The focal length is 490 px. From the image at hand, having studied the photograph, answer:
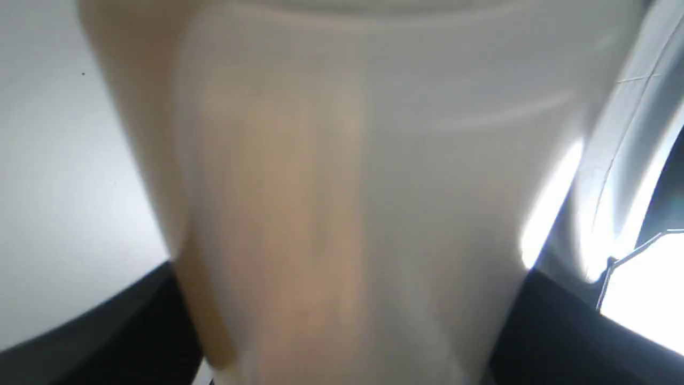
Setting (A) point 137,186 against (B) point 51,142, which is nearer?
(B) point 51,142

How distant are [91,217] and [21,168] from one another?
5.6 cm

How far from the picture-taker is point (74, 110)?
236 mm

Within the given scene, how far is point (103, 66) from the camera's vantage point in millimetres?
239

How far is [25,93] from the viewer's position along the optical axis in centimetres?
20.8

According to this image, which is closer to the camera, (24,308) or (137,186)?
(24,308)

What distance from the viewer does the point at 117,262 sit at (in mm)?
294

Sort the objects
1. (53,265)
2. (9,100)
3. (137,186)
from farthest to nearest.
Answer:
(137,186)
(53,265)
(9,100)

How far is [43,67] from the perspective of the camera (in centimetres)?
21.4

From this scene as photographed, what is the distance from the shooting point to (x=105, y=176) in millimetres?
266

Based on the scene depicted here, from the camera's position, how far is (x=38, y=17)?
205 millimetres

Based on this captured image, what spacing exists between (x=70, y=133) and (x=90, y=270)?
83mm

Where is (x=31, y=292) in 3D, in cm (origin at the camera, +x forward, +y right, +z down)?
(23.6, -15.2, 6.1)

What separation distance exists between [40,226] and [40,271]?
2.4cm

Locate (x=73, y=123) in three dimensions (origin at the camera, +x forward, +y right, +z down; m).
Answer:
(0.237, -0.132, -0.020)

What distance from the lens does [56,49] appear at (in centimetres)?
21.8
